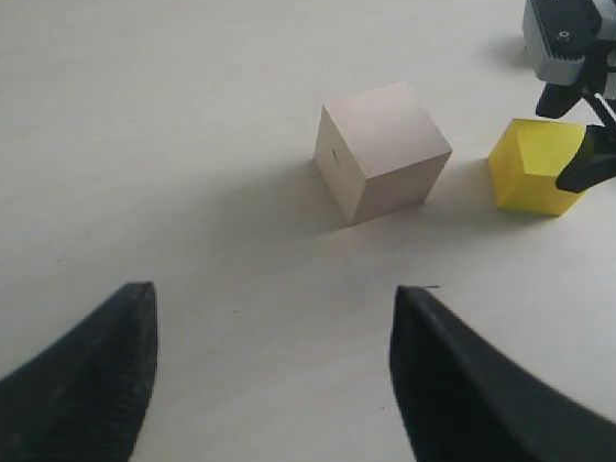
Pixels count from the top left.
Must the end effector translate rightward to align with the yellow cube at pixel [535, 150]? True or false?
Answer:
True
How far off is the small wooden cube at pixel [381, 155] from whoever took this picture? Tell me briefly.
Answer:
It's 42.4 cm away.
Which way is the small wooden cube at pixel [381, 155] from the fingertips, left or right, and how far? Tell me briefly.
Answer:
About 8.2 cm to the right, I think.
How far must the end effector move forward until its tips are level with the yellow cube at pixel [535, 150]? Tell me briefly.
Answer:
I'd say 33.7 cm.
